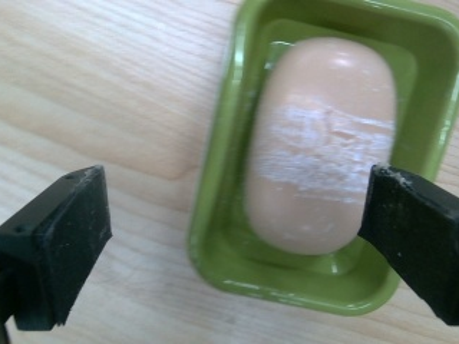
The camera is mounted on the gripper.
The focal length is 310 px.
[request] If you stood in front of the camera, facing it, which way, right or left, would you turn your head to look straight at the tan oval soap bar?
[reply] Left
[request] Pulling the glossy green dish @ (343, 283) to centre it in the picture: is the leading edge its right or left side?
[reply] Left
